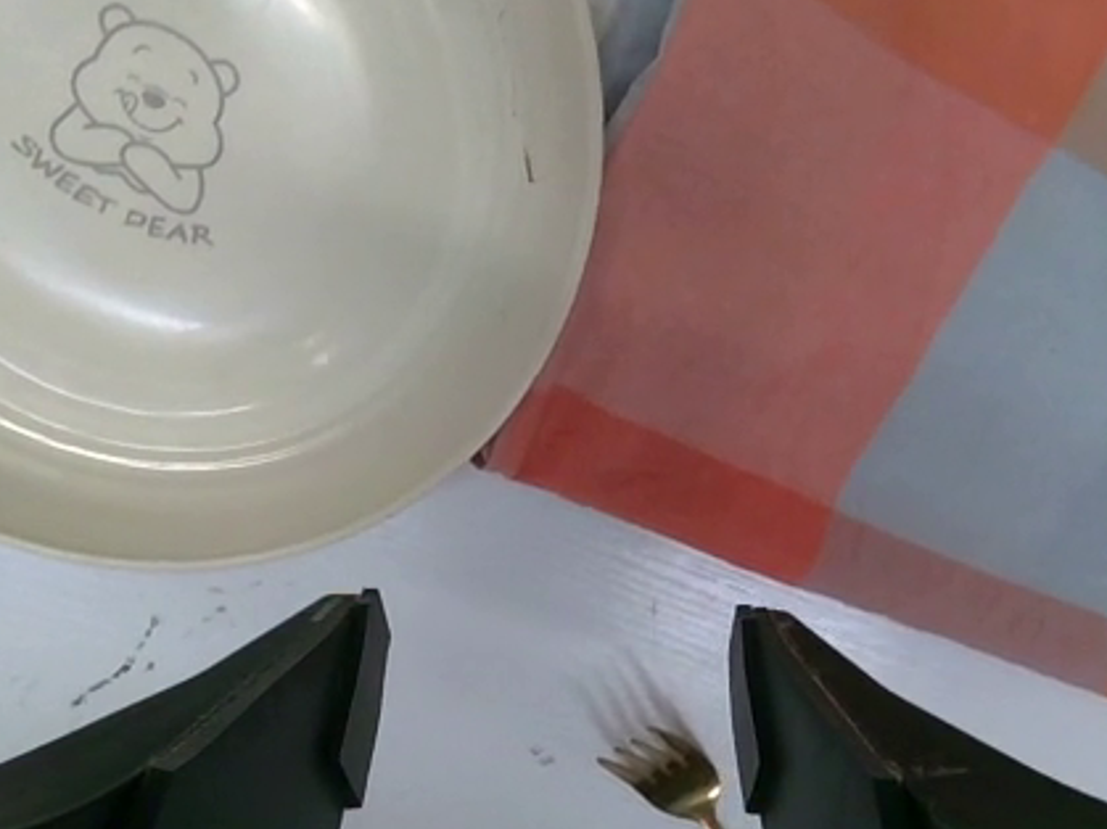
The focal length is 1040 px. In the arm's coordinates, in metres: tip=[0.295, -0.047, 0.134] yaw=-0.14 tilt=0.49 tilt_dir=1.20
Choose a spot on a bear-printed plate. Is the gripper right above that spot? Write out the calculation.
Bear-printed plate: at (173, 186)
Spot straight below the gripper: (516, 404)
Error right in the picture ≈ -0.076 m
Error up in the picture ≈ 0.048 m
Picture right, in the arm's axes = (cos(yaw), sin(yaw)) = (cos(-0.14), sin(-0.14)) = (0.990, -0.140)
Picture up, in the arm's axes = (-sin(yaw), cos(yaw)) = (0.140, 0.990)
Move = error right * picture right + error up * picture up = -0.076 * (0.990, -0.140) + 0.048 * (0.140, 0.990) = (-0.069, 0.058) m
Goal = tip + move = (0.295, -0.047) + (-0.069, 0.058) = (0.226, 0.011) m
Distance to move = sqrt((-0.069)^2 + 0.058^2) = 0.090 m
Lined up (within 0.02 m)? 0.090 >= 0.02, so no
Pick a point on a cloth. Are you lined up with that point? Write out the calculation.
Cloth: at (1005, 323)
Spot straight below the gripper: (516, 404)
Error right in the picture ≈ 0.124 m
Error up in the picture ≈ 0.014 m
Picture right, in the arm's axes = (cos(yaw), sin(yaw)) = (cos(-0.14), sin(-0.14)) = (0.990, -0.140)
Picture up, in the arm's axes = (-sin(yaw), cos(yaw)) = (0.140, 0.990)
Move = error right * picture right + error up * picture up = 0.124 * (0.990, -0.140) + 0.014 * (0.140, 0.990) = (0.125, -0.003) m
Goal = tip + move = (0.295, -0.047) + (0.125, -0.003) = (0.420, -0.050) m
Distance to move = sqrt(0.125^2 + (-0.003)^2) = 0.125 m
Lined up (within 0.02 m)? 0.125 >= 0.02, so no
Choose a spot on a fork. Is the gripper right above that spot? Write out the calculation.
Fork: at (659, 764)
Spot straight below the gripper: (516, 404)
Error right in the picture ≈ 0.042 m
Error up in the picture ≈ -0.123 m
Picture right, in the arm's axes = (cos(yaw), sin(yaw)) = (cos(-0.14), sin(-0.14)) = (0.990, -0.140)
Picture up, in the arm's axes = (-sin(yaw), cos(yaw)) = (0.140, 0.990)
Move = error right * picture right + error up * picture up = 0.042 * (0.990, -0.140) + (-0.123) * (0.140, 0.990) = (0.024, -0.128) m
Goal = tip + move = (0.295, -0.047) + (0.024, -0.128) = (0.319, -0.175) m
Distance to move = sqrt(0.024^2 + (-0.128)^2) = 0.130 m
Lined up (within 0.02 m)? 0.130 >= 0.02, so no
